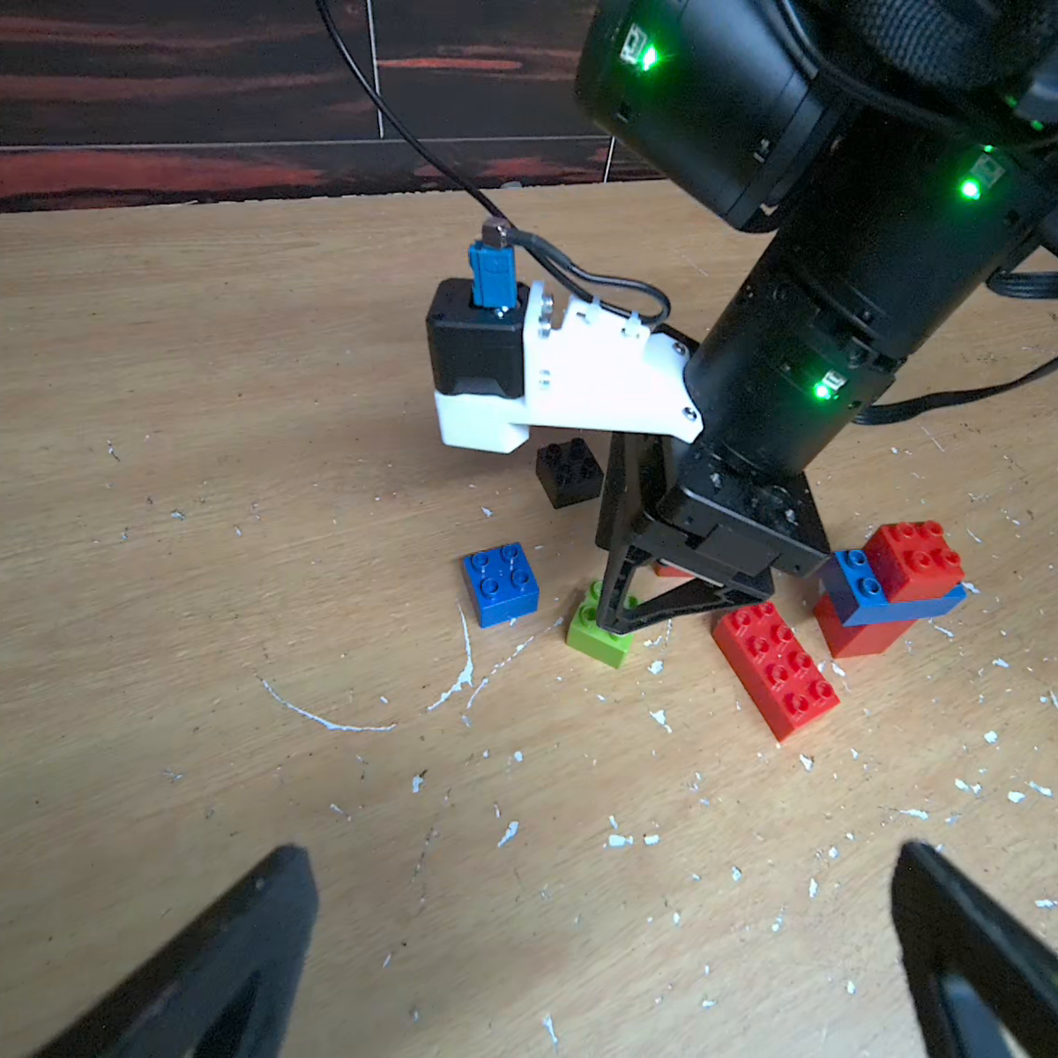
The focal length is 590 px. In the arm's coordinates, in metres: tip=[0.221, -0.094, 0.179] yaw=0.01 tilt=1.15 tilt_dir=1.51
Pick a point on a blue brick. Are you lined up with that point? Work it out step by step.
Blue brick: pixel (501, 575)
Going straight down, the gripper lands at: (514, 968)
Offset right in the image: about -0.020 m
Offset up in the image: about 0.155 m
Image right, in the arm's axes = (cos(yaw), sin(yaw)) = (cos(0.01), sin(0.01)) = (1.000, 0.010)
Image up, in the arm's axes = (-sin(yaw), cos(yaw)) = (-0.010, 1.000)
Move = offset right * image right + offset up * image up = -0.020 * (1.000, 0.010) + 0.155 * (-0.010, 1.000) = (-0.022, 0.155) m
Goal = tip + move = (0.221, -0.094) + (-0.022, 0.155) = (0.199, 0.061) m
Distance to move = sqrt((-0.022)^2 + 0.155^2) = 0.157 m
Lined up (within 0.02 m)? 0.157 >= 0.02, so no
